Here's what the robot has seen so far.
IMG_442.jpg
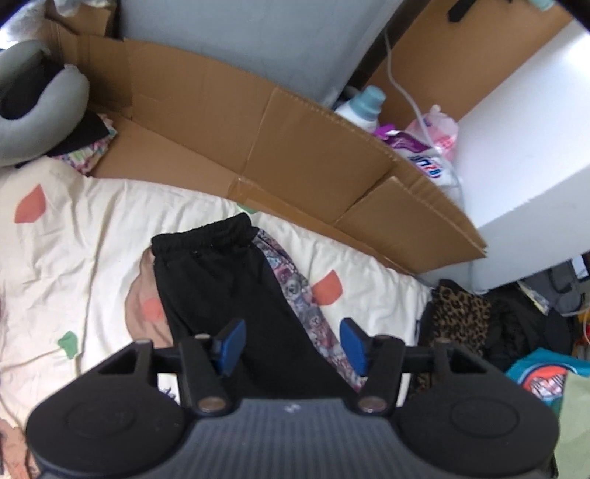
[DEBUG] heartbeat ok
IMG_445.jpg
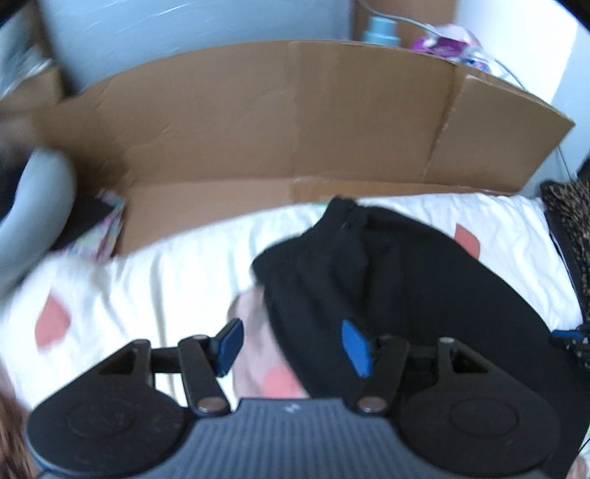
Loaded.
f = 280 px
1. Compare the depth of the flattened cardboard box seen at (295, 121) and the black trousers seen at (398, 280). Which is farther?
flattened cardboard box
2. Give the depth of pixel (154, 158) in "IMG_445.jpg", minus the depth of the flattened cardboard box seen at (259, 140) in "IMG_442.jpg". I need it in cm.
-5.4
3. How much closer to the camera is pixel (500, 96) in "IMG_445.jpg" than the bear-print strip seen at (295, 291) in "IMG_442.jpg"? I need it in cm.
19.5
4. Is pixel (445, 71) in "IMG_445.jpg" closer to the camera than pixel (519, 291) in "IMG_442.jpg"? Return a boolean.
true
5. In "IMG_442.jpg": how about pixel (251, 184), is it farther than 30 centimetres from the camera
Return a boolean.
true
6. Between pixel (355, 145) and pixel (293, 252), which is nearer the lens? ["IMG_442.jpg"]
pixel (355, 145)
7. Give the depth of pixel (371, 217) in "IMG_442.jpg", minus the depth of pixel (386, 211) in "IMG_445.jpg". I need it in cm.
17.4
